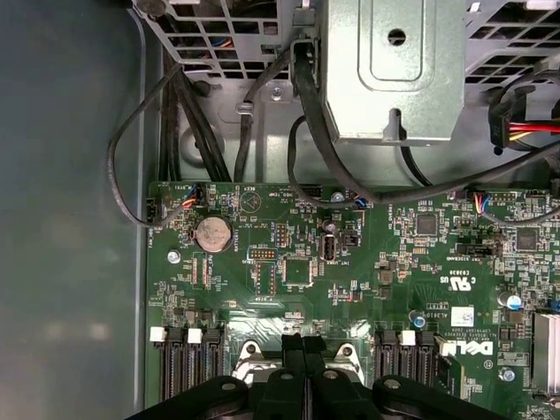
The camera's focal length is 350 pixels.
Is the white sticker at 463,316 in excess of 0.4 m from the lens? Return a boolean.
false
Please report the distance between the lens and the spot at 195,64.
About 19.3 cm.
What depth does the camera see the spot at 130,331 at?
19.2 cm from the camera.
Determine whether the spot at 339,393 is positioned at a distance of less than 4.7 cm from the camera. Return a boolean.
false
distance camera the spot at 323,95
Close to 12.6 cm.
